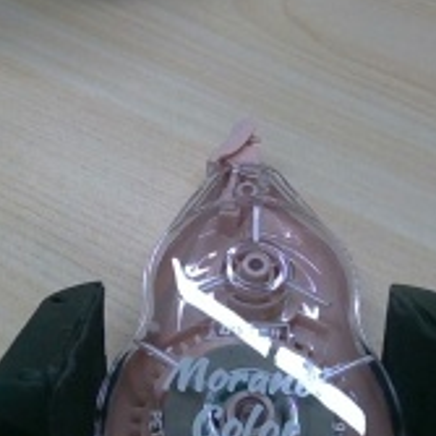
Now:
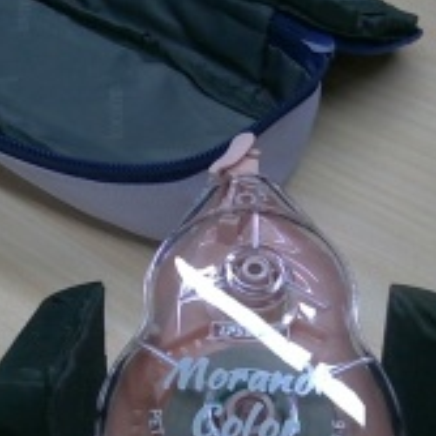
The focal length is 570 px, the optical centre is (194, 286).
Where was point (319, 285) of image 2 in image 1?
moved
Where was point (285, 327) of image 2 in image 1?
moved
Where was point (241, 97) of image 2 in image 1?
out of view
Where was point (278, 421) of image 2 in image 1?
moved
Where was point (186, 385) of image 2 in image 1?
moved
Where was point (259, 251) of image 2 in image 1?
moved
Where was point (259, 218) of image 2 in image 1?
moved
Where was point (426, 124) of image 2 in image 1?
out of view
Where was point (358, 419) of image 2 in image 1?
moved
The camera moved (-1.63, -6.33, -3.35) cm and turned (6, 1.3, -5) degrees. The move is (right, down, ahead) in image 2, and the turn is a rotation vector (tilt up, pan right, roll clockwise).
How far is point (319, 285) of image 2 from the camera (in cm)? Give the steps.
In image 1: it moved, so can't triangulate
Depth by eye ~ 9.5 cm
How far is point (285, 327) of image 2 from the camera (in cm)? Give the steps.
In image 1: it moved, so can't triangulate
Depth by eye ~ 8.9 cm
